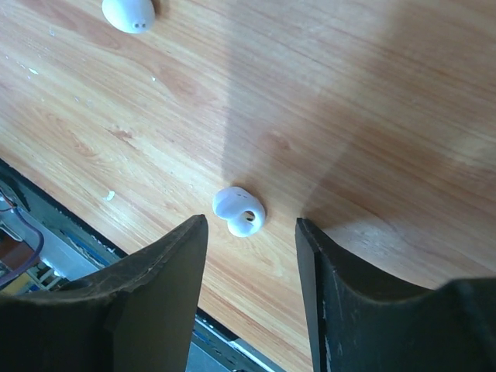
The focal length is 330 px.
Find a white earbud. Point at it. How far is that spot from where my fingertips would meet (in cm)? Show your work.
Where the fingertips would meet: pixel (253, 224), depth ≈ 14.9 cm
White earbud: pixel (239, 208), depth ≈ 15.4 cm
Ahead = object depth - fingertip depth = 15.4 - 14.9 = 0.5 cm
Right of the fingertips ≈ -0.7 cm
Down from the fingertips ≈ -0.7 cm
Total distance = sqrt(ahead^2 + right^2 + down^2) = sqrt(0.5^2 + (-0.7)^2 + (-0.7)^2) = 1.1 cm
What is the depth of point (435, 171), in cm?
9.8
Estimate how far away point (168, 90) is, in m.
0.142
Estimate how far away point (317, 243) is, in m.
0.108
